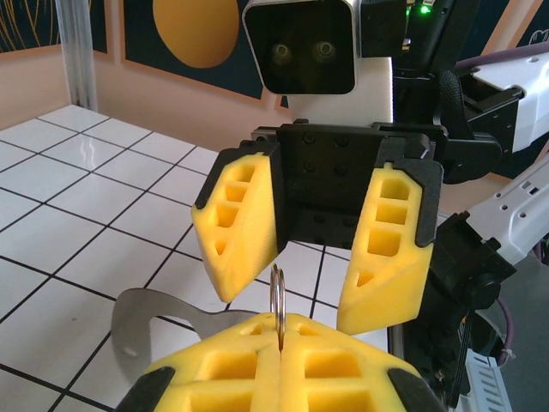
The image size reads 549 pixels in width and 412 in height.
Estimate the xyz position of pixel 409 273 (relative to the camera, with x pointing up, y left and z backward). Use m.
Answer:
(-0.021, -0.044, -0.108)

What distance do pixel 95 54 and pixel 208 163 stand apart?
14.46 inches

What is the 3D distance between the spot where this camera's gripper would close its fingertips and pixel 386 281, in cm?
3.8

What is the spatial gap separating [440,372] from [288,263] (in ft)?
0.740

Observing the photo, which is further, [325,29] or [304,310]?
[304,310]

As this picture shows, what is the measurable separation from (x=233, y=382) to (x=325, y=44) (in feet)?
0.403

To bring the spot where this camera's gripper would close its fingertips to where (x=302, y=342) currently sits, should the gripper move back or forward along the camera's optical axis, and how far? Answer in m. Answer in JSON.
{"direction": "back", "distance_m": 0.020}

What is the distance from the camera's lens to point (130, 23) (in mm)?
681

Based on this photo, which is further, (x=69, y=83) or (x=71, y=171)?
(x=69, y=83)

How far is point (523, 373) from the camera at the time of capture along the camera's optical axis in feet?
1.382

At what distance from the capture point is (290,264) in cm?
48.5

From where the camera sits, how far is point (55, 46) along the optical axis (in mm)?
688

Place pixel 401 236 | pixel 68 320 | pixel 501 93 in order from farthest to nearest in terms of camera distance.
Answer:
pixel 68 320, pixel 501 93, pixel 401 236

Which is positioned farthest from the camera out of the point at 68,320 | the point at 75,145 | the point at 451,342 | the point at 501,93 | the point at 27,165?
the point at 75,145

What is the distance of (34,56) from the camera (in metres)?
0.649

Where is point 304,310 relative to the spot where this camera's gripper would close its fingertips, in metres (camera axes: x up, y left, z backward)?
(-0.095, -0.039, -0.334)

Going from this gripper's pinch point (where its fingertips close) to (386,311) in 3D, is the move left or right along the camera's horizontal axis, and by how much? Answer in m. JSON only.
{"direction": "right", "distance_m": 0.036}

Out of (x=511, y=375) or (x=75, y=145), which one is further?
(x=75, y=145)

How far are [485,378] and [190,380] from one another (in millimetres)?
469

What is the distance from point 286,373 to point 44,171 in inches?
23.64

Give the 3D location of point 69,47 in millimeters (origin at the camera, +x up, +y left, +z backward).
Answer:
(337, 428, -705)

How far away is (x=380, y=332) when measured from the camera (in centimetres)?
42.4

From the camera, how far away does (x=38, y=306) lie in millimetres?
353

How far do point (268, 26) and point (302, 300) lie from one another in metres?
0.362

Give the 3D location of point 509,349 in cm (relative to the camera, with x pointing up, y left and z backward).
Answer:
(-18.4, -30.7, -43.6)

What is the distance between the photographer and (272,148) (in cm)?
15.6

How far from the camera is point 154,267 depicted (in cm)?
42.9
